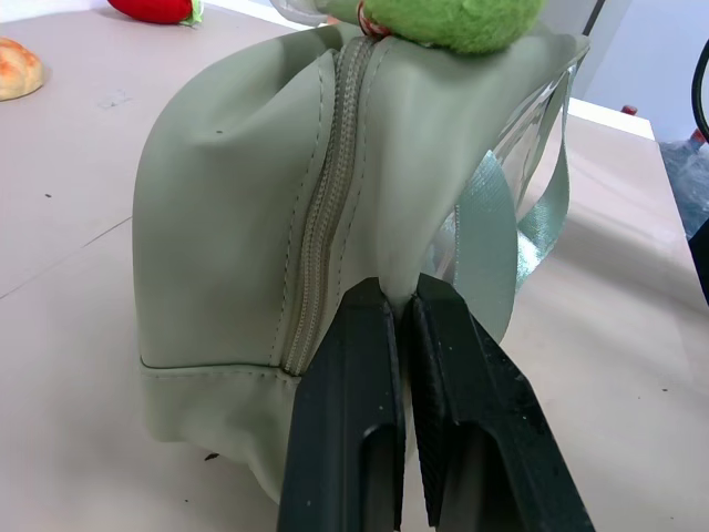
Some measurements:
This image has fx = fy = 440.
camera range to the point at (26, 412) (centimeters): 18
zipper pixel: (327, 212)
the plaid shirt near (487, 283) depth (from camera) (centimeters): No plaid shirt in view.
